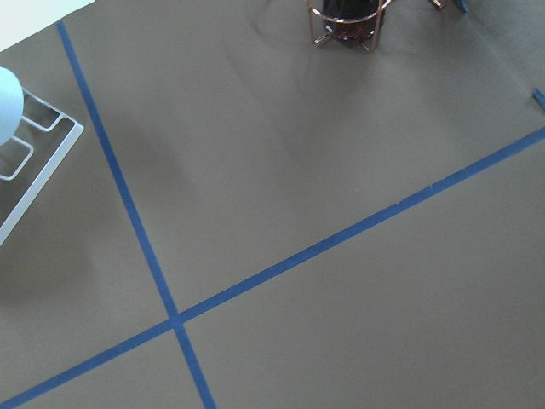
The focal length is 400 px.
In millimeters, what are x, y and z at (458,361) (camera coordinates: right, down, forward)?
(157, 131, 333)

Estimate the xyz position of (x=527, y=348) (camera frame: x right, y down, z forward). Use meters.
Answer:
(0.212, 0.118, 0.327)

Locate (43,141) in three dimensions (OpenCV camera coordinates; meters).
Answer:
(-0.257, -0.072, 0.443)

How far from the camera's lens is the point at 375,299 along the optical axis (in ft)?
1.16

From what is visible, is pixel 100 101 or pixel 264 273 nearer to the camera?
pixel 264 273

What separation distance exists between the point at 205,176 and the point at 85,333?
0.19m

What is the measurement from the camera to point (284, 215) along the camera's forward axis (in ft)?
1.26

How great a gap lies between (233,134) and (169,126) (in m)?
0.07

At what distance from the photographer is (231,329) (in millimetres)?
367

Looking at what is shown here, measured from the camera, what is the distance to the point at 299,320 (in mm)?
360

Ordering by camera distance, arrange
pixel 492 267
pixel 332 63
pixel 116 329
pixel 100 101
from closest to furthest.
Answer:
pixel 492 267
pixel 116 329
pixel 332 63
pixel 100 101

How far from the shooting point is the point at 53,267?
408 millimetres

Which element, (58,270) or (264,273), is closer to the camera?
(264,273)

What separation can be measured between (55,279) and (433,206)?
0.38 meters

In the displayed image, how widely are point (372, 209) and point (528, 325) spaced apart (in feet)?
0.53

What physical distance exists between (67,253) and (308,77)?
0.31m

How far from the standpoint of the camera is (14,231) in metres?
0.42

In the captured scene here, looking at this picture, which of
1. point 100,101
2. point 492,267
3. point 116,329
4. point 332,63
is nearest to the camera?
point 492,267

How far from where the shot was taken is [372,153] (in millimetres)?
387

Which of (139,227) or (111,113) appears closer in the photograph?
(139,227)

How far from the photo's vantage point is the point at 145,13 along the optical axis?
47.1cm

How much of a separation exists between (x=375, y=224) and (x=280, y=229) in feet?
0.29

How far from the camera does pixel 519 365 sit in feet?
1.07
